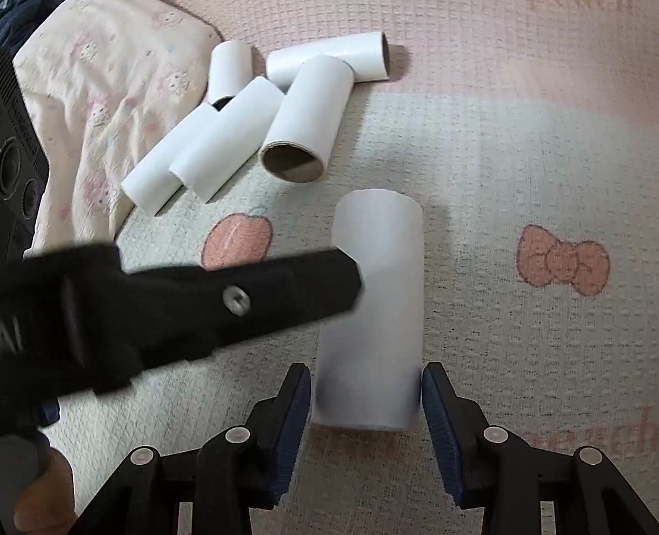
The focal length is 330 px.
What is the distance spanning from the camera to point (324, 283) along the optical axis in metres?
0.092

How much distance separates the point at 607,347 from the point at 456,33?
0.897ft

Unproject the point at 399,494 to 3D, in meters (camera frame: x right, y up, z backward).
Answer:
(0.027, -0.095, -0.113)

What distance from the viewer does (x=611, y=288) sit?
127mm

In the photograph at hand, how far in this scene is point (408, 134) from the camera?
0.691 ft

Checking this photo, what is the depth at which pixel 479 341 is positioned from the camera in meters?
0.139

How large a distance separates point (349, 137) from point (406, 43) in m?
0.111

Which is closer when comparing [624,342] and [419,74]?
[624,342]

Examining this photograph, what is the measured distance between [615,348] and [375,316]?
124 mm

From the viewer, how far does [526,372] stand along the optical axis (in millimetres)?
126

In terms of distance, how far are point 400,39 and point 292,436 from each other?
0.290m

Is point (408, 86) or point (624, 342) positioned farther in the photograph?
point (408, 86)

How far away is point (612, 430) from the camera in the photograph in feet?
0.321

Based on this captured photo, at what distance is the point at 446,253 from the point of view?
16.4cm

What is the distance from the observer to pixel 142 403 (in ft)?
0.549

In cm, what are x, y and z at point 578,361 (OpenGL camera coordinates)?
(11.6, -4.3, -11.9)

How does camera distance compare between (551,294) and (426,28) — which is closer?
(551,294)

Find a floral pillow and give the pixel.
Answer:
[113, 82]
